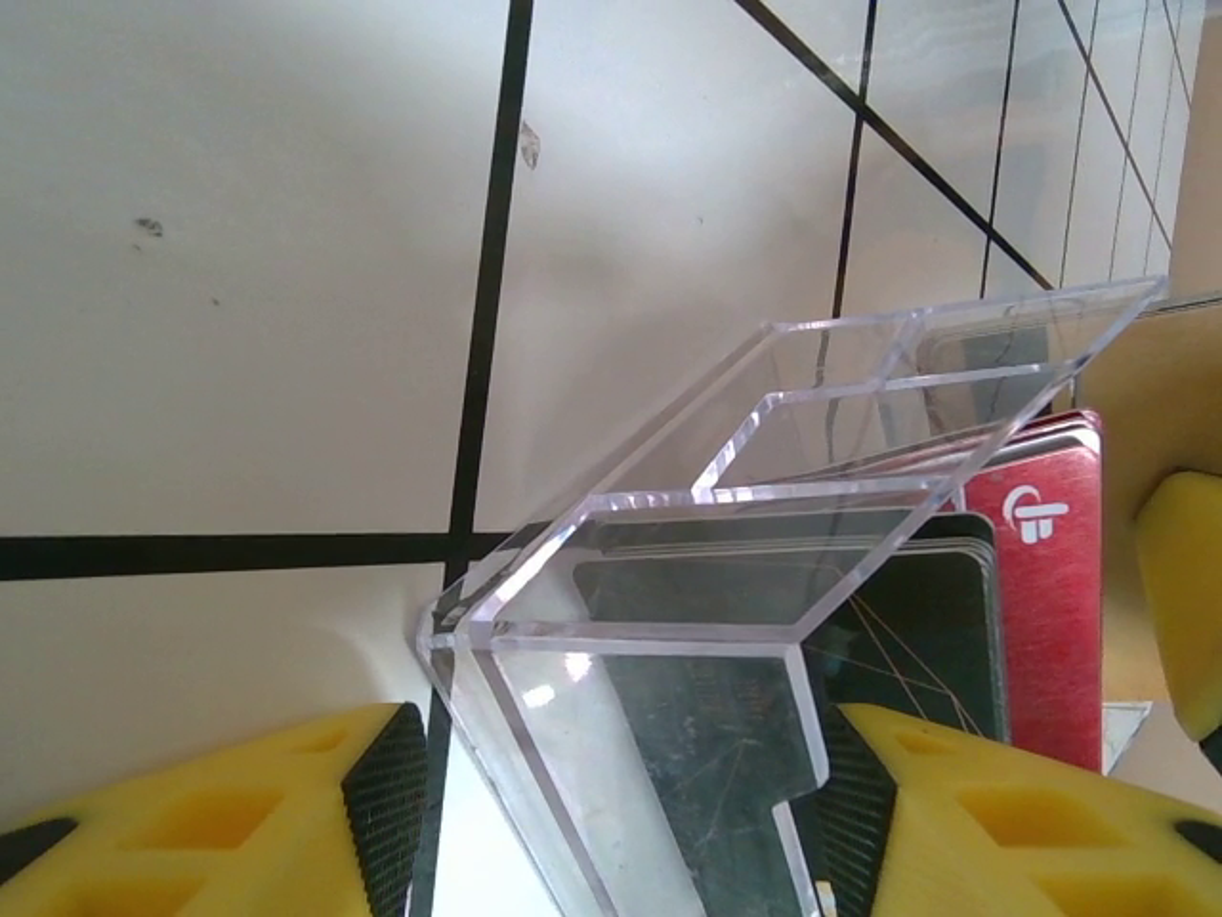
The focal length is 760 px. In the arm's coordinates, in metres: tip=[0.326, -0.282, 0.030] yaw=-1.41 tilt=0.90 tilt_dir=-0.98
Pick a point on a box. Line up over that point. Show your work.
Box: pixel (764, 516)
Spot straight below the gripper: (618, 738)
Error right in the image ≈ 0.018 m
Error up in the image ≈ 0.026 m
Image right, in the arm's axes = (cos(yaw), sin(yaw)) = (cos(-1.41), sin(-1.41)) = (0.160, -0.987)
Image up, in the arm's axes = (-sin(yaw), cos(yaw)) = (0.987, 0.160)
Move = error right · image right + error up · image up = 0.018 · (0.160, -0.987) + 0.026 · (0.987, 0.160) = (0.029, -0.014) m
New position = tip + move = (0.326, -0.282) + (0.029, -0.014) = (0.355, -0.296) m
Length of the move = √(0.029² + (-0.014)²) = 0.032 m
Lined up already (within 0.02 m)? 0.032 ≥ 0.02, so no
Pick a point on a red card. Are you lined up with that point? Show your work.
Red card: pixel (1047, 575)
Spot straight below the gripper: (618, 738)
Error right in the image ≈ 0.059 m
Error up in the image ≈ 0.015 m
Image right, in the arm's axes = (cos(yaw), sin(yaw)) = (cos(-1.41), sin(-1.41)) = (0.160, -0.987)
Image up, in the arm's axes = (-sin(yaw), cos(yaw)) = (0.987, 0.160)
Move = error right · image right + error up · image up = 0.059 · (0.160, -0.987) + 0.015 · (0.987, 0.160) = (0.024, -0.056) m
New position = tip + move = (0.326, -0.282) + (0.024, -0.056) = (0.350, -0.338) m
Length of the move = √(0.024² + (-0.056)²) = 0.061 m
Lined up (within 0.02 m)? 0.061 ≥ 0.02, so no
